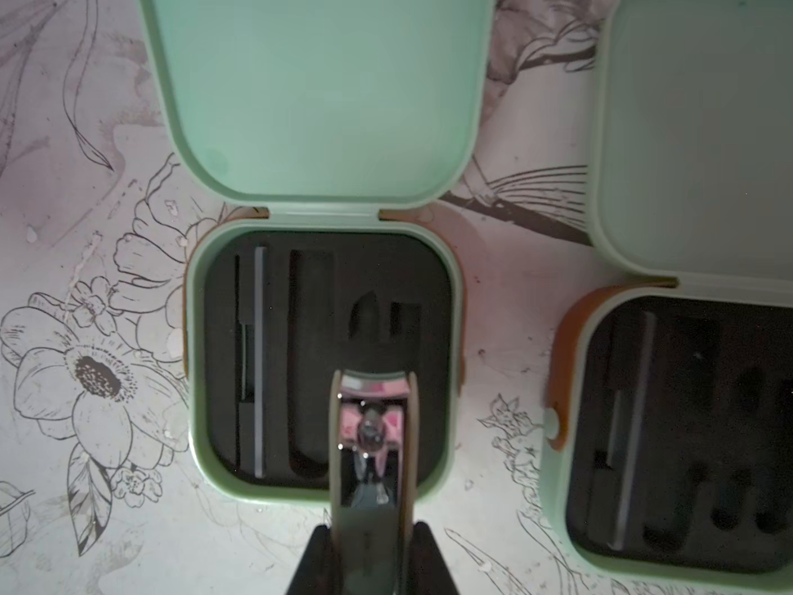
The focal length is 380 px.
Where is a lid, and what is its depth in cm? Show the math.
Location: (319, 100)
Edge pixels: (162, 105), (480, 105)
Apparent span = 480 - 162 = 318 px
Physical span ≈ 10.9 cm
Distance = focal length * physical span / apparent span = 380 * 10.9 / 318 = 13.0 cm
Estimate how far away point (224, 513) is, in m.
0.177
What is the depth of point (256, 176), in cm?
14.2
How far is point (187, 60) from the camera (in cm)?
12.7
